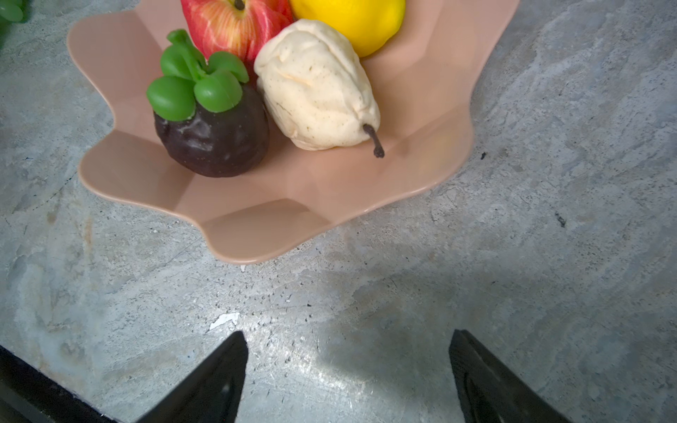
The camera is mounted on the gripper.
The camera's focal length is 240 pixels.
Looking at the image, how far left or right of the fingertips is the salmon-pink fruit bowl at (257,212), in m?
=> 0.048 m left, approximately.
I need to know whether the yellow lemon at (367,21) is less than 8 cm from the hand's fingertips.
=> nope
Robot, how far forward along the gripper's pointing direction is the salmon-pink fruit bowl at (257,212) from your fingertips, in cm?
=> 5.6 cm more.
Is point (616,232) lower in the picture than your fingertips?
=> Nope.
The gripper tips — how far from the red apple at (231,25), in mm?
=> Estimated at 160 mm.
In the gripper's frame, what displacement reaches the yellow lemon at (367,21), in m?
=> It's 0.013 m right, 0.115 m up and 0.102 m forward in the gripper's frame.
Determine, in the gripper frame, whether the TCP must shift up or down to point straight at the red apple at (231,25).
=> For pointing at the red apple at (231,25), the required vertical shift in the end effector's frame is up.
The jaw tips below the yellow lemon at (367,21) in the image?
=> Yep.
